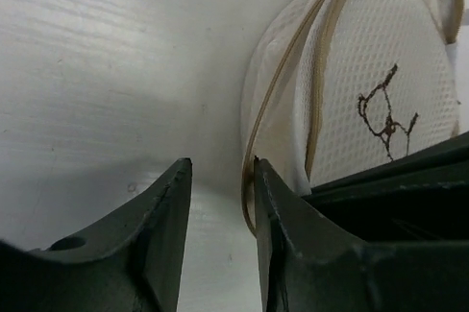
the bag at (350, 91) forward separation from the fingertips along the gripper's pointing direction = 5.1 cm.
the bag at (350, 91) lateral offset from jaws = 6.1 cm to the right.
